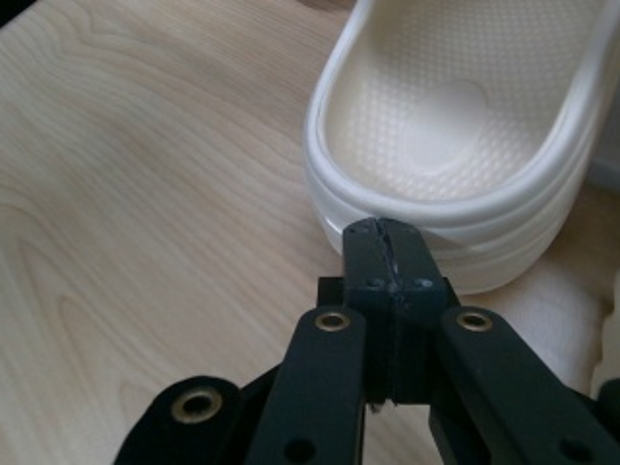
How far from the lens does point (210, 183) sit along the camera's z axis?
8.26 inches

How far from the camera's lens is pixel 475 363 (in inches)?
2.38

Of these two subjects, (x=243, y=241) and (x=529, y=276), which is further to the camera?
(x=243, y=241)

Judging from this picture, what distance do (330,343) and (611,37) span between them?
10.1cm

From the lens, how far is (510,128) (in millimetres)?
131

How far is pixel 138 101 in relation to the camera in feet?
0.842

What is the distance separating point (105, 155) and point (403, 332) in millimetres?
219

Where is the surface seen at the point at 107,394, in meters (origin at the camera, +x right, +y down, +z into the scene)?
(-0.080, 0.065, 0.174)

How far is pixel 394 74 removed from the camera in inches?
6.34

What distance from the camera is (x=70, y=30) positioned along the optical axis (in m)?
0.321

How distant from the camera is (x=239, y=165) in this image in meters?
0.209

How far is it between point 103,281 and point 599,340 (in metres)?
0.202

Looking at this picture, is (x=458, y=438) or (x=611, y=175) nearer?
(x=458, y=438)

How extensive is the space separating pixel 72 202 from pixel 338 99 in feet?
0.539

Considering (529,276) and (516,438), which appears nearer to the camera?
(516,438)

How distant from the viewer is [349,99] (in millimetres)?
153

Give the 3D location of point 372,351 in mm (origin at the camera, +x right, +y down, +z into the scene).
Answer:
(12, 22, 78)

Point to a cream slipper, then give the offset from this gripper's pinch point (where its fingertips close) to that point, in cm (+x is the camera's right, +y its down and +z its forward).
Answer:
(458, 117), offset (3.5, -4.8, 3.5)
